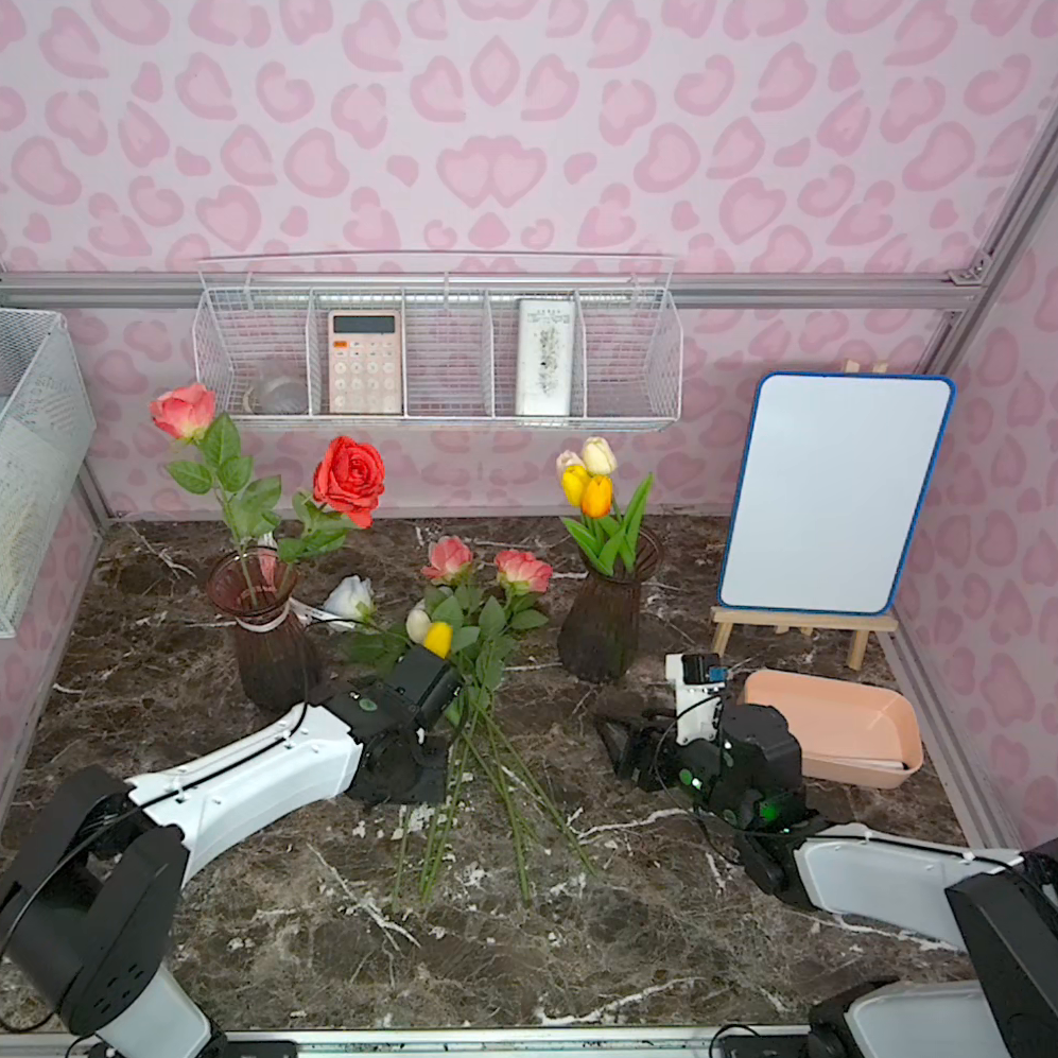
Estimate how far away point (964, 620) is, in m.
1.049
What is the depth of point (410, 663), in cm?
71.5
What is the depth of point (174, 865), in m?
0.445
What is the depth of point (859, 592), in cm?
99.2
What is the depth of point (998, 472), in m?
0.987
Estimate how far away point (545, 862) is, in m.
0.888
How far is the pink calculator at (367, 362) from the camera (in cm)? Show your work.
True size ≈ 12.7 cm
Opposite edges: (367, 308), (367, 415)
Size in the image = 415 − 308 = 107 px
Focal length ≈ 790 px
Distance = focal length × true size / size in the image = 790 × 12.7 / 107 = 93.8 cm
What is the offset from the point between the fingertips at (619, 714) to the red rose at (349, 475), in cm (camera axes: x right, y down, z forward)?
-28.7, -24.9, -16.1
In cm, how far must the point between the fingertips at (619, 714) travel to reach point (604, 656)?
11.2
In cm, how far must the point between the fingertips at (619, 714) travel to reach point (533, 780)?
13.6
